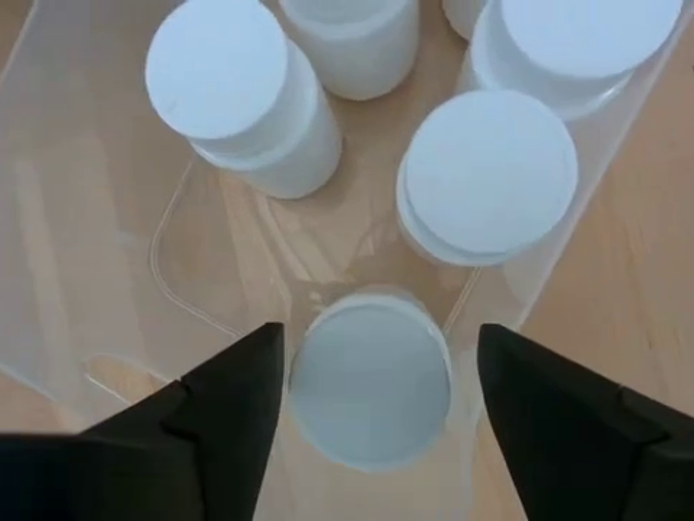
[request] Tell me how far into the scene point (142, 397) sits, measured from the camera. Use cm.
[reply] roughly 18.3 cm
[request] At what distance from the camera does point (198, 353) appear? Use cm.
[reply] roughly 18.1 cm
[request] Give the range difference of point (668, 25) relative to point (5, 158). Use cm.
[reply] roughly -9.5 cm
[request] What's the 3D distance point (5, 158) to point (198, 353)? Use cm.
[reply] roughly 12.1 cm
